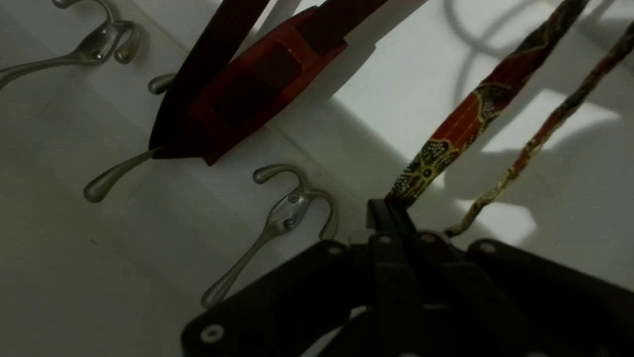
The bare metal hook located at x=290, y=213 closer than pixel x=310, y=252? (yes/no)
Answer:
No
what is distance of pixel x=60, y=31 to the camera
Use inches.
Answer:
That's 10.6 in.
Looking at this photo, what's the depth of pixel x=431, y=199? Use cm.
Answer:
It's roughly 27.6 cm from the lens.
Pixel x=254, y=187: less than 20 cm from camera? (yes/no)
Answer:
No
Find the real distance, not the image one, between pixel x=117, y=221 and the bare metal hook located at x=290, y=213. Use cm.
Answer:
Straight line: 12.5 cm.
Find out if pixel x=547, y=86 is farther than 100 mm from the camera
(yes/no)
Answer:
Yes
